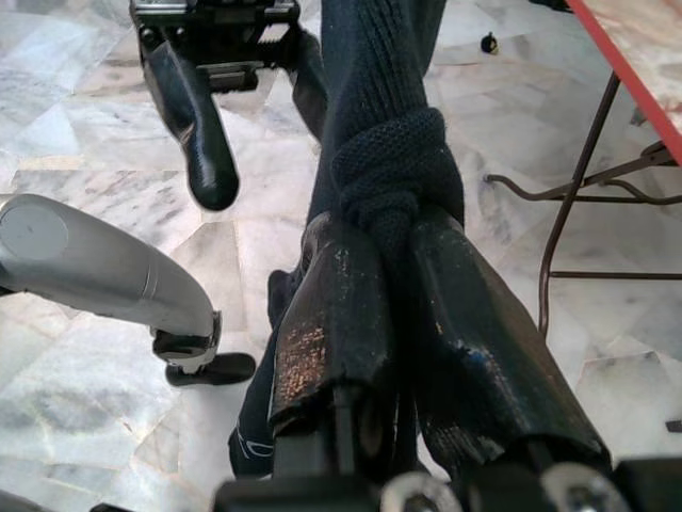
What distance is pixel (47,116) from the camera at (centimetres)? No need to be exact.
The camera is 132 centimetres from pixel (47,116).
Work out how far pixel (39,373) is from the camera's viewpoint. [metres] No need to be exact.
I'd say 0.91 metres.
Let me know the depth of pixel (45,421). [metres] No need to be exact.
Somewhere near 0.86 metres.
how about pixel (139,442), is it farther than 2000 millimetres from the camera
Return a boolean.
false
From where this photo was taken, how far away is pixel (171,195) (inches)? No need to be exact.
47 inches, roughly.
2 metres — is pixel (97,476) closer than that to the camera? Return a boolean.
true
